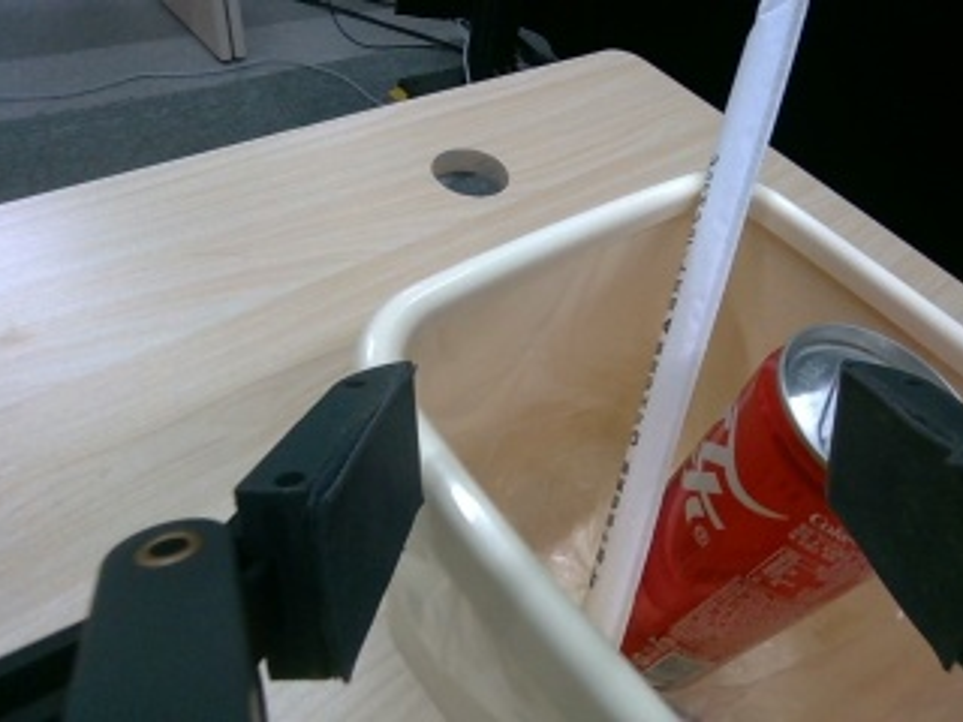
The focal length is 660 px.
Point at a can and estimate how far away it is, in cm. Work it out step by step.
Pixel: (756, 555)
Edge pixels: (694, 448), (859, 579)
Apparent span = sqrt((859 - 694)^2 + (579 - 448)^2) = 211 px
Physical span ≈ 5.1 cm
Depth = focal length * physical span / apparent span = 660 * 5.1 / 211 = 16.0 cm
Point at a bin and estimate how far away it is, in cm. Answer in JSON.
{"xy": [528, 326], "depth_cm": 18.6}
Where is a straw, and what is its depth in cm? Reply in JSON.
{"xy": [756, 91], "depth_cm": 19.4}
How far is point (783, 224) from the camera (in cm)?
21.5
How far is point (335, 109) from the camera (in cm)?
151.7
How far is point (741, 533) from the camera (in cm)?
16.0
